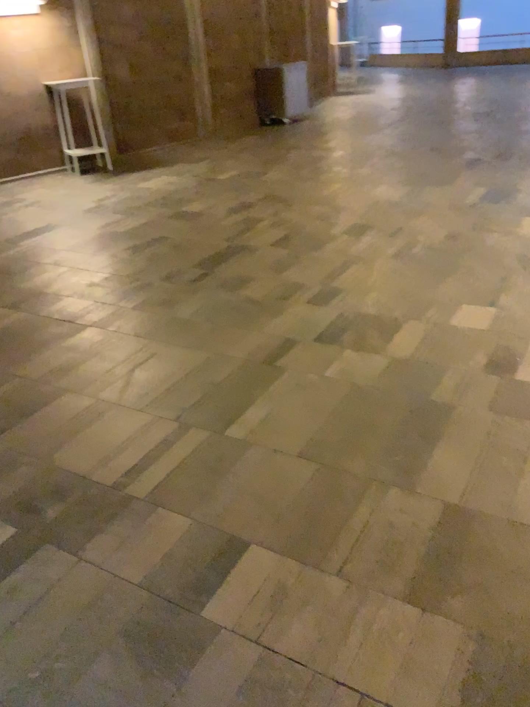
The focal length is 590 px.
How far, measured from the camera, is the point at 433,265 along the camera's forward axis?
3959mm

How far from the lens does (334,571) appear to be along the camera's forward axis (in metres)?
1.79

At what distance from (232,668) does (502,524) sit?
0.97 metres

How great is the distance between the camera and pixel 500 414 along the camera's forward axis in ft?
8.09

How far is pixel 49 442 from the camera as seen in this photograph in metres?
2.54

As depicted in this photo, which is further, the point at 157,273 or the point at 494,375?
the point at 157,273

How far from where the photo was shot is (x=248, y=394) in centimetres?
273

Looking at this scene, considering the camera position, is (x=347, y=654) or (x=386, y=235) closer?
(x=347, y=654)

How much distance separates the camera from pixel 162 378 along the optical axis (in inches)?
116

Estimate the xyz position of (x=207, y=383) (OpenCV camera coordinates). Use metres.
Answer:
(-0.28, 0.18, 2.86)

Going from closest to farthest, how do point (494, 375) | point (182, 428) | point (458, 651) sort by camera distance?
point (458, 651)
point (182, 428)
point (494, 375)

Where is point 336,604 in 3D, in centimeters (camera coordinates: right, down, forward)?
(21, 74, 169)

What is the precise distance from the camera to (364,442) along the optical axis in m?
2.36

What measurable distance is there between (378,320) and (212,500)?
163 centimetres

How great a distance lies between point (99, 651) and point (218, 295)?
249 cm

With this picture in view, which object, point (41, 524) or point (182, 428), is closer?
point (41, 524)

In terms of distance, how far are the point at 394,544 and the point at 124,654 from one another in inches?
34.1

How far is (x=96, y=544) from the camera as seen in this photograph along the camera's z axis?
1.97 meters

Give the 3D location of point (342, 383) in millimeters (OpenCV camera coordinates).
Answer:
(370, 179, 2771)

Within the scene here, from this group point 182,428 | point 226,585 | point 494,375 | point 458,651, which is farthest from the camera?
point 494,375

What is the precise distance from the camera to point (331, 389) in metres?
2.74

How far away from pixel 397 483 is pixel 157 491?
883 mm

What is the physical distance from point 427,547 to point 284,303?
2.03 metres
